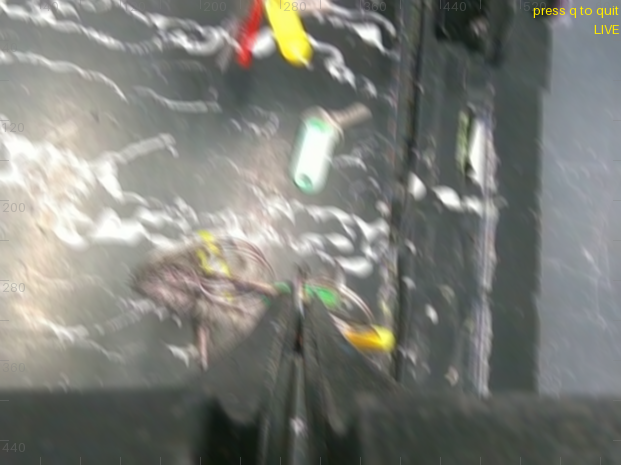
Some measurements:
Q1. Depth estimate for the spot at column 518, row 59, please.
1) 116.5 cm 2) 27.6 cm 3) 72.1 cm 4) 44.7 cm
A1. 4

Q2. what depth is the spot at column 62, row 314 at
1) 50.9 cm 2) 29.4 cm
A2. 2

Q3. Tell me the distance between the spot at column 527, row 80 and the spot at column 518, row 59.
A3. 2.0 cm.

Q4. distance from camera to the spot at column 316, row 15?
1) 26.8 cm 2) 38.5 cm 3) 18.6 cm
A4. 2

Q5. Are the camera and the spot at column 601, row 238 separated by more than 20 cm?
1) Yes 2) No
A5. 1

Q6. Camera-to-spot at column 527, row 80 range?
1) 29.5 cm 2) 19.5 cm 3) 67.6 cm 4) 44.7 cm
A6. 4

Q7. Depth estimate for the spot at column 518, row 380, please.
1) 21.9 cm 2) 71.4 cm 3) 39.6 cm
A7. 3

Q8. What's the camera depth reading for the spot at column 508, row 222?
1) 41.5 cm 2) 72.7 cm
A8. 1

